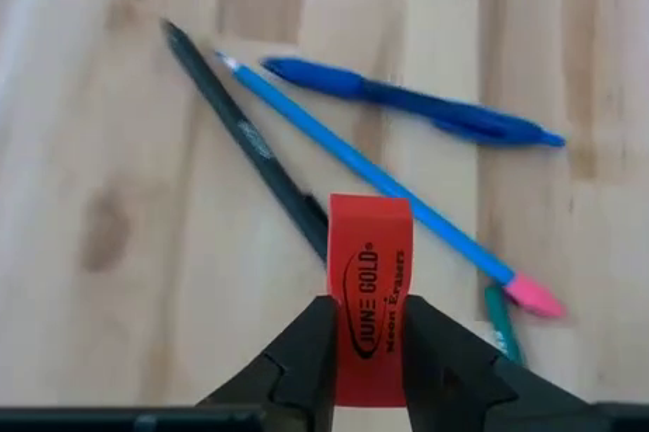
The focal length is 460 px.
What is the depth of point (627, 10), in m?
0.23
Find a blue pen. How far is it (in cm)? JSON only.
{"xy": [412, 104], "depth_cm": 20.6}
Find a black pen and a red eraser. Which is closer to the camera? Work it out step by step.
Black pen: at (252, 139), depth ≈ 19.6 cm
Red eraser: at (368, 300), depth ≈ 9.6 cm
Compare the depths: 9.6 < 19.6
Answer: red eraser
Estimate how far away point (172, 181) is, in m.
0.19
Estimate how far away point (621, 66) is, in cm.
22.5
